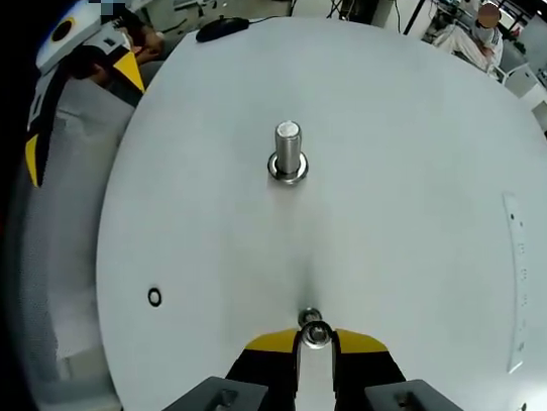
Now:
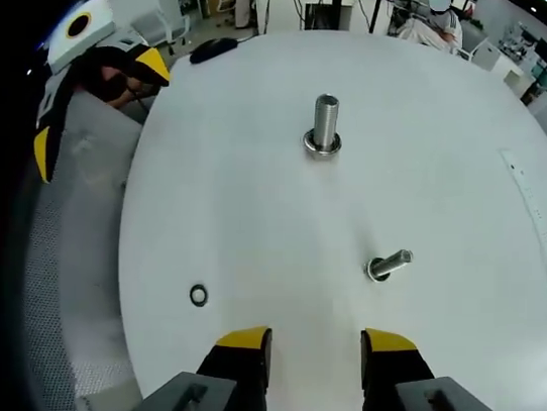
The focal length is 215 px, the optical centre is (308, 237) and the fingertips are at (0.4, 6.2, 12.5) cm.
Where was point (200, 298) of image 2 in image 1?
[156, 300]
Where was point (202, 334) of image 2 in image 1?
[158, 331]
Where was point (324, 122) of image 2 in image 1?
[286, 151]
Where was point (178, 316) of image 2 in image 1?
[139, 312]
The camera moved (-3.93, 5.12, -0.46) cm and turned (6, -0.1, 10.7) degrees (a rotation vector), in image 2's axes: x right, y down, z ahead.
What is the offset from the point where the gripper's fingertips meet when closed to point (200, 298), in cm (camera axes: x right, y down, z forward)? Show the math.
Match in image 1: (156, 300)
Lens distortion: too large to triangulate
Estimated depth ≈ 15.6 cm
Right of the camera ≈ -8.8 cm
Down from the camera ≈ 5.0 cm
From the fingertips = (right, down, depth) - fingertips = (-8.8, 5.0, 15.6) - (0.4, 6.2, 12.5) = (-9.2, -1.2, 3.1) cm
Between the fingers? no
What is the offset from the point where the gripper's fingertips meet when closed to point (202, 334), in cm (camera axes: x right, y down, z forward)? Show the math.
Match in image 1: (158, 331)
Lens distortion: too large to triangulate
Estimated depth ≈ 14.7 cm
Right of the camera ≈ -8.7 cm
Down from the camera ≈ 7.9 cm
From the fingertips = (right, down, depth) - fingertips = (-8.7, 7.9, 14.7) - (0.4, 6.2, 12.5) = (-9.1, 1.7, 2.2) cm
Between the fingers? no
